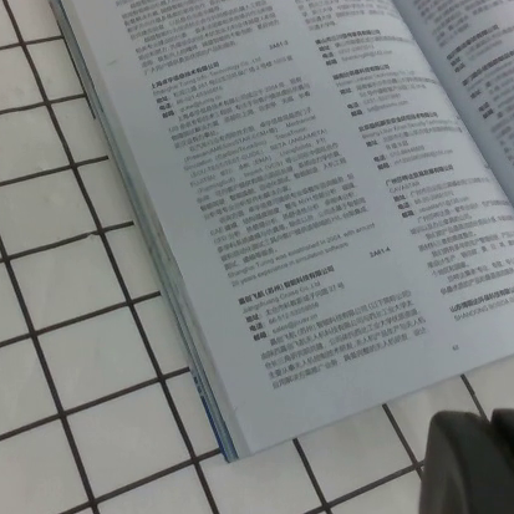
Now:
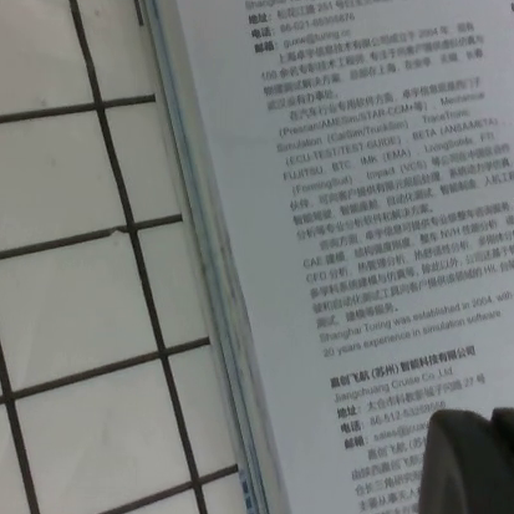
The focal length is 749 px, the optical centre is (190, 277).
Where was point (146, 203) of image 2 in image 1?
[108, 216]
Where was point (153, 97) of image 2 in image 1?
[107, 157]
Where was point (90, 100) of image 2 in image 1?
[67, 163]
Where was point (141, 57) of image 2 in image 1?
[97, 137]
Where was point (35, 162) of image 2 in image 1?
[34, 206]
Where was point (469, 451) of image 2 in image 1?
on the gripper
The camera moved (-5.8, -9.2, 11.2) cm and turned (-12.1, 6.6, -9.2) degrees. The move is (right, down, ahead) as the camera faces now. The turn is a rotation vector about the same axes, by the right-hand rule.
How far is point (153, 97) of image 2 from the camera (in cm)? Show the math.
Match in image 1: (107, 157)
Lens distortion: small
With the camera's turn undone = (107, 157) rotated by (12.1, -6.6, 9.2) degrees = (46, -37)
Shift in y = -37 - 97 = -134 px
Pixels from centre = -37 - 277 = -314 px
Depth = (focal length * move down - pixels from centre * move ahead) / shift = (749 * (-9.2) - (-314) * 11.2) / (-134) = (-6890.8 - (-3516.8)) / (-134) = -3374 / (-134) = 25.2 cm
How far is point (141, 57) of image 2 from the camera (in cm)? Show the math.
Match in image 1: (97, 137)
Lens distortion: small
With the camera's turn undone = (97, 137) rotated by (12.1, -6.6, 9.2) degrees = (38, -62)
Shift in y = -62 - 57 = -119 px
Pixels from centre = -62 - 277 = -339 px
Depth = (focal length * move down - pixels from centre * move ahead) / shift = (749 * (-9.2) - (-339) * 11.2) / (-119) = (-6890.8 - (-3796.8)) / (-119) = -3094 / (-119) = 26.0 cm
